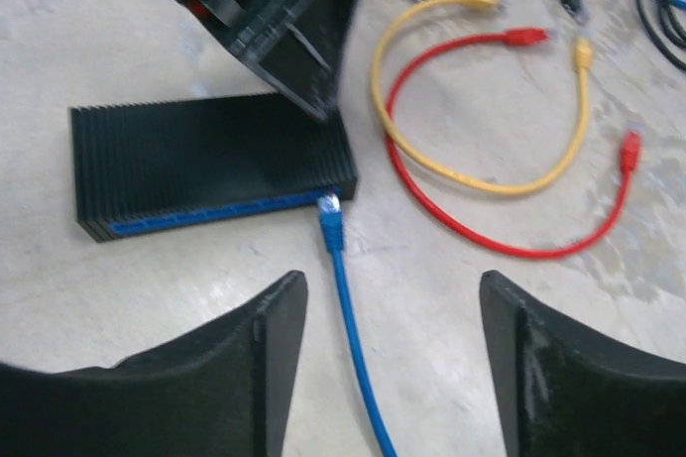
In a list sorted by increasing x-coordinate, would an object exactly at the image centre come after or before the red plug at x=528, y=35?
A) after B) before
B
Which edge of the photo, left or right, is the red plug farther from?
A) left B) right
A
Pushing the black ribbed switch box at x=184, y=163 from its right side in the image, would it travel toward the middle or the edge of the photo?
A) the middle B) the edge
B
